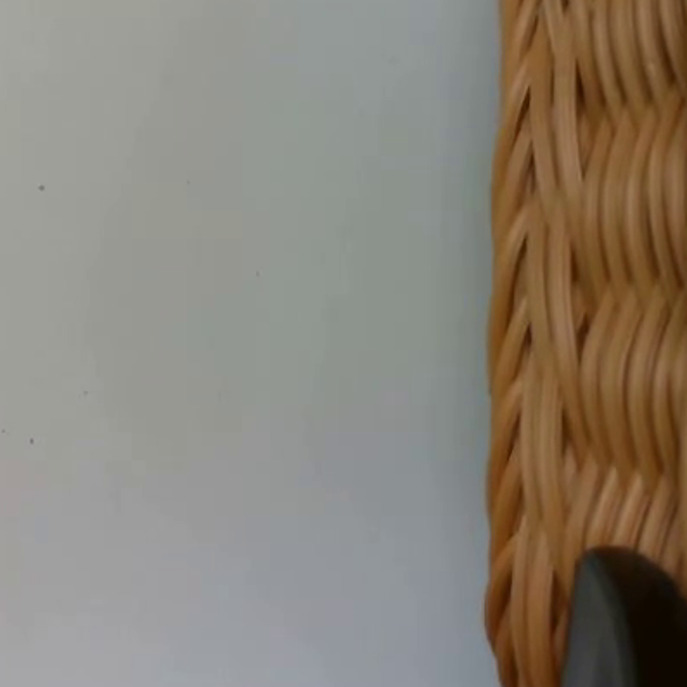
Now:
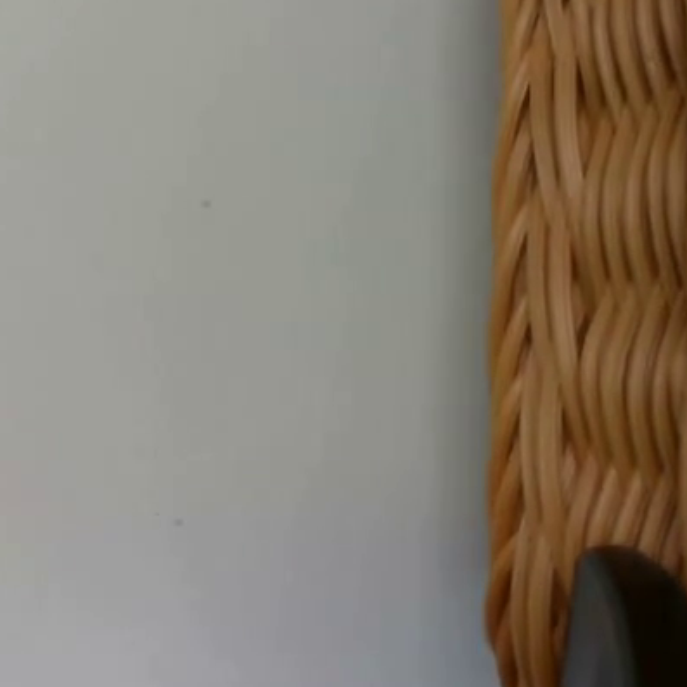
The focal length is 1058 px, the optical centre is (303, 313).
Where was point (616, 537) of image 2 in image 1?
moved
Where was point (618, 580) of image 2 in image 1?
on the gripper
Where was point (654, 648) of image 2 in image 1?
on the gripper
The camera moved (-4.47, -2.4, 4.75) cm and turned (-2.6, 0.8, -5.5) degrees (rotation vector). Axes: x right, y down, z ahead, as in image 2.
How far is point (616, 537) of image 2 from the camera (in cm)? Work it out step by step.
In image 1: it moved, so can't triangulate
Depth by eye ≈ 12.5 cm
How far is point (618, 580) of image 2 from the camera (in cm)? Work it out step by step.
In image 1: it moves with the camera, so can't triangulate
Depth by eye ≈ 10.6 cm
